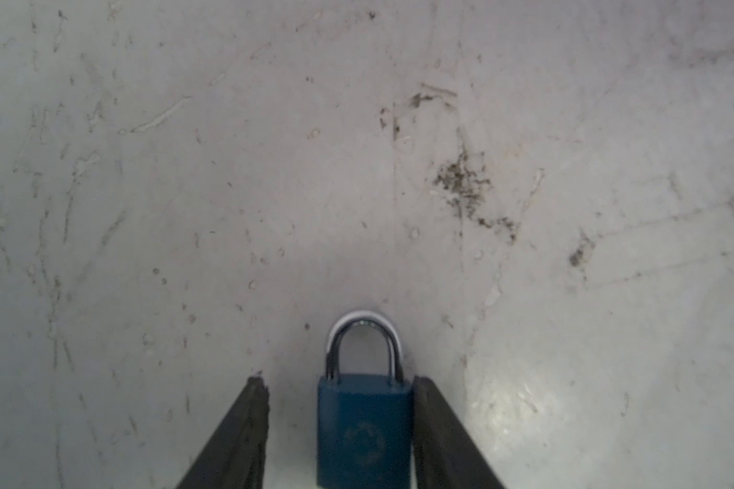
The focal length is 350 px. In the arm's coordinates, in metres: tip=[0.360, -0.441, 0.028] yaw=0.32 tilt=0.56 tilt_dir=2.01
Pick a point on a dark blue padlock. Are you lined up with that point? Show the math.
Dark blue padlock: at (363, 403)
Where the gripper would land: (339, 403)
Error right in the image ≈ 0.007 m
Error up in the image ≈ 0.002 m
Image right, in the arm's axes = (cos(yaw), sin(yaw)) = (cos(0.32), sin(0.32)) = (0.949, 0.315)
Image up, in the arm's axes = (-sin(yaw), cos(yaw)) = (-0.315, 0.949)
Move = error right × image right + error up × image up = 0.007 × (0.949, 0.315) + 0.002 × (-0.315, 0.949) = (0.006, 0.004) m
Goal = tip + move = (0.360, -0.441) + (0.006, 0.004) = (0.366, -0.437) m
Distance to move = √(0.006² + 0.004²) = 0.007 m
Lined up (within 0.02 m)? 0.007 < 0.02, so yes
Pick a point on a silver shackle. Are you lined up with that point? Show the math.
Silver shackle: at (363, 316)
Where the gripper would land: (339, 403)
Error right in the image ≈ 0.007 m
Error up in the image ≈ 0.021 m
Image right, in the arm's axes = (cos(yaw), sin(yaw)) = (cos(0.32), sin(0.32)) = (0.949, 0.315)
Image up, in the arm's axes = (-sin(yaw), cos(yaw)) = (-0.315, 0.949)
Move = error right × image right + error up × image up = 0.007 × (0.949, 0.315) + 0.021 × (-0.315, 0.949) = (0.000, 0.022) m
Goal = tip + move = (0.360, -0.441) + (0.000, 0.022) = (0.360, -0.419) m
Distance to move = √(0.000² + 0.022²) = 0.022 m
Lined up (within 0.02 m)? 0.022 ≥ 0.02, so no
